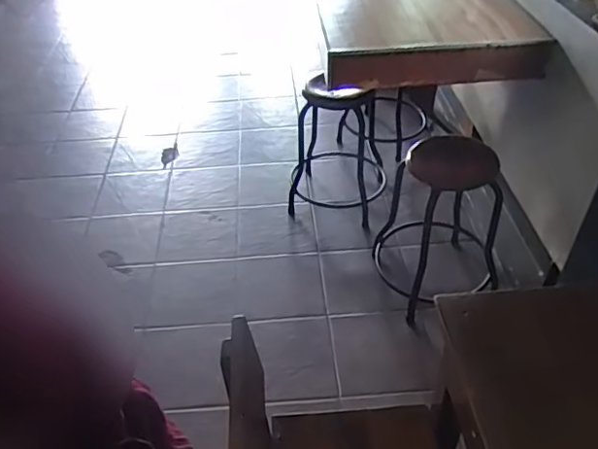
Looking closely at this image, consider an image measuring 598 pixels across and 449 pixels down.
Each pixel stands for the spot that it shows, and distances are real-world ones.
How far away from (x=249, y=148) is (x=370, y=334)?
1190mm

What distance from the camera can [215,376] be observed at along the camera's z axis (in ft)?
5.277

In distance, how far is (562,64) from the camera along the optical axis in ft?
4.892

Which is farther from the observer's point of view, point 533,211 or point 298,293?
point 298,293

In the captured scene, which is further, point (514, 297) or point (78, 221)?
point (78, 221)

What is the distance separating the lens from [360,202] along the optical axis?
205.1 centimetres

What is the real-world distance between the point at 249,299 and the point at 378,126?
1.186m

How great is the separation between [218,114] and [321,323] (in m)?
1.341

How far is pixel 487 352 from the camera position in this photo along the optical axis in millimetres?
871

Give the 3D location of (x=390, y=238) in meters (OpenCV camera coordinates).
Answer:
(0.330, 0.051, 1.988)

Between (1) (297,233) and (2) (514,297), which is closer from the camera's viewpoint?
(2) (514,297)

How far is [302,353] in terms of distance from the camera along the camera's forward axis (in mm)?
1662

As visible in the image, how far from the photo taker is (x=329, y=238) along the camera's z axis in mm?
2012

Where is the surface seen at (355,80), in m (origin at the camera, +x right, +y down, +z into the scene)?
(0.153, -0.389, 1.487)

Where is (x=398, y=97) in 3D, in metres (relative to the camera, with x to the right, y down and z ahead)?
(0.446, -0.568, 2.477)

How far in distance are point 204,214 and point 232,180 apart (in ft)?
0.786

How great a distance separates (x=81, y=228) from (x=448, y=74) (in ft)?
4.928

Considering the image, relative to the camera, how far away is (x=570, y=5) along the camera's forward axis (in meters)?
1.461

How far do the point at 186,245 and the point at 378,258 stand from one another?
70.6 cm

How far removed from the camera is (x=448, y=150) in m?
1.611

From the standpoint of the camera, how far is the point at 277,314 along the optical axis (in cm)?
178.0

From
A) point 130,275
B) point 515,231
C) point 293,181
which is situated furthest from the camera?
point 293,181

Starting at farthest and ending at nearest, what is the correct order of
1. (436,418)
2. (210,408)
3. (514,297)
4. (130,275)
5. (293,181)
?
(293,181), (130,275), (210,408), (436,418), (514,297)
